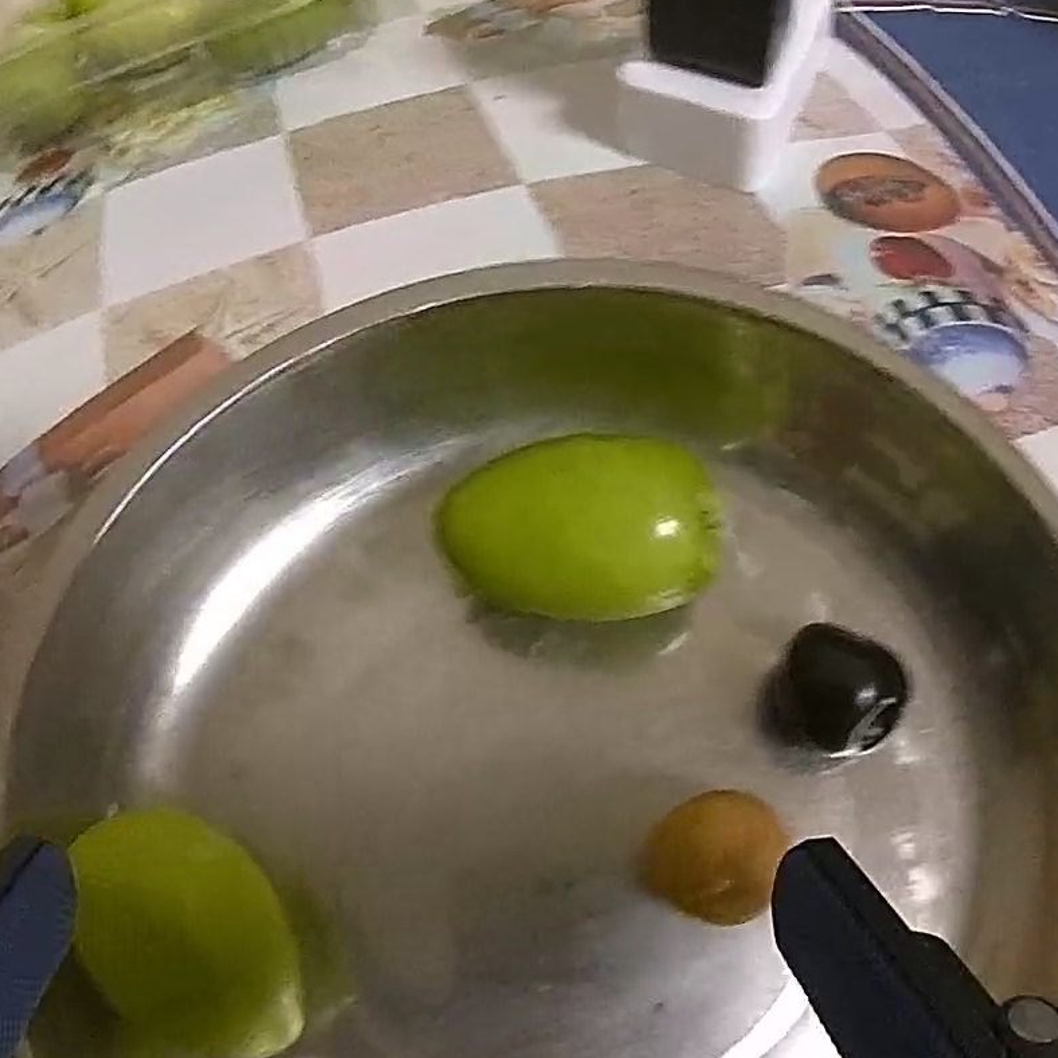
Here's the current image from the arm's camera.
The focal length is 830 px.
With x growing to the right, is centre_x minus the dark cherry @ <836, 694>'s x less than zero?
yes

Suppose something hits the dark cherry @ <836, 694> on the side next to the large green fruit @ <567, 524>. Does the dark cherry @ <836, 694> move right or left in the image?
right

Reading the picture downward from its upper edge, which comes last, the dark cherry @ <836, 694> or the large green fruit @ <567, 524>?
the dark cherry

